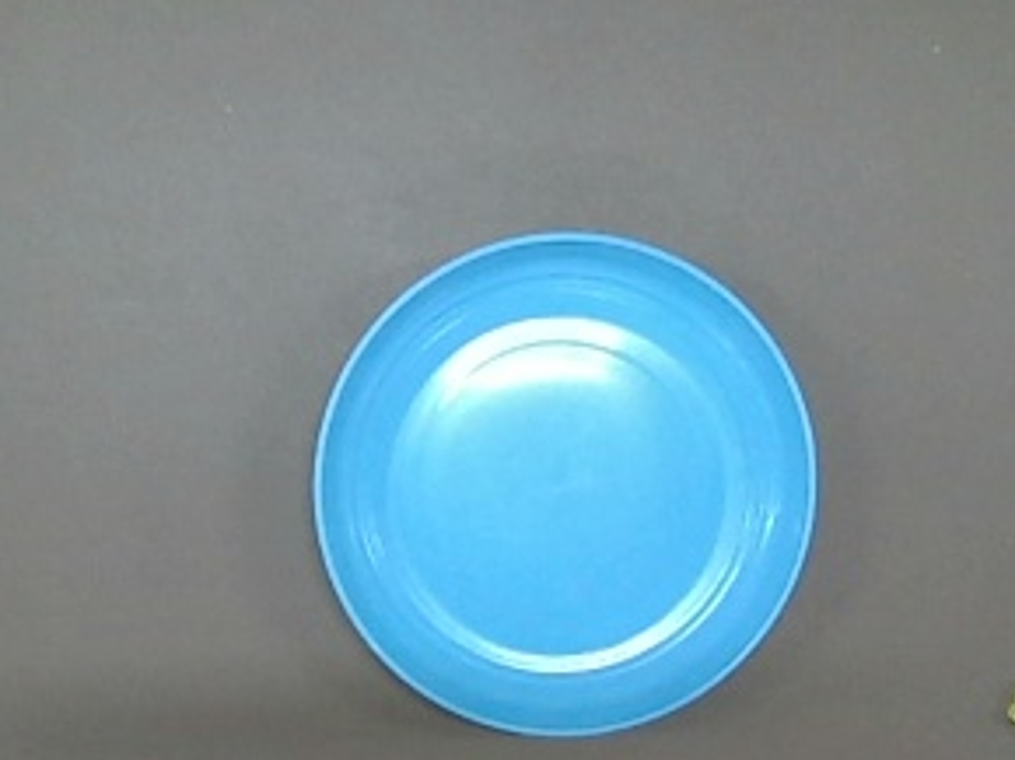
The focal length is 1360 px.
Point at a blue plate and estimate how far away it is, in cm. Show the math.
Location: (568, 436)
Opposite edges: (316, 485), (813, 485)
Span in pixels = 813 - 316 = 497 px
Actual span ~ 19.7 cm
Distance = focal length * actual span / span in pixels = 1360 * 19.7 / 497 = 53.9 cm
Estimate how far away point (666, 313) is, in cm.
54.0
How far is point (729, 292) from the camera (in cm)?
52.4
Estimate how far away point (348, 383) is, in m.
0.528
